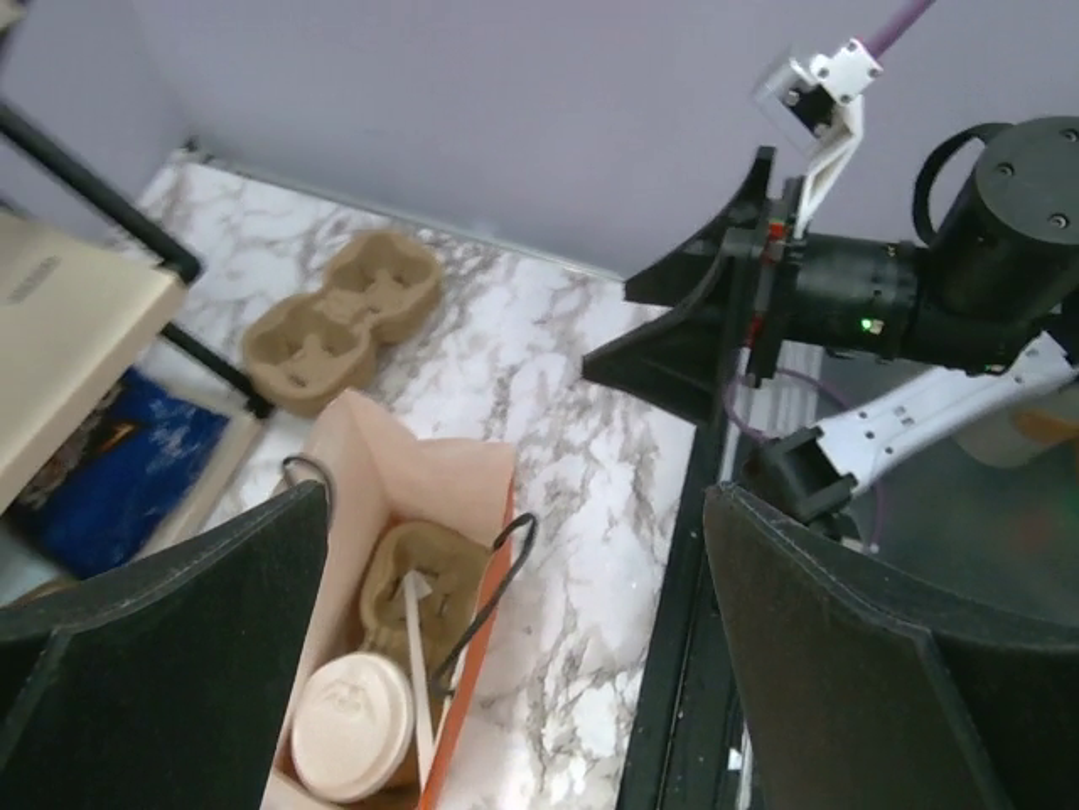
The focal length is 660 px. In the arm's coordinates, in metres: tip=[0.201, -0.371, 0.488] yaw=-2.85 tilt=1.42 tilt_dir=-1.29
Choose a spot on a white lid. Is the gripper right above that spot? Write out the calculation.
White lid: at (354, 718)
Spot straight below the gripper: (484, 725)
Gap right in the image ~ -0.086 m
Gap up in the image ~ -0.010 m
Image right, in the arm's axes = (cos(yaw), sin(yaw)) = (cos(-2.85), sin(-2.85)) = (-0.958, -0.287)
Image up, in the arm's axes = (-sin(yaw), cos(yaw)) = (0.287, -0.958)
Move = gap right * image right + gap up * image up = -0.086 * (-0.958, -0.287) + (-0.010) * (0.287, -0.958) = (0.080, 0.034) m
Goal = tip + move = (0.201, -0.371) + (0.080, 0.034) = (0.281, -0.337) m
Distance to move = sqrt(0.080**2 + 0.034**2) = 0.087 m
Lined up (within 0.02 m)? 0.087 >= 0.02, so no
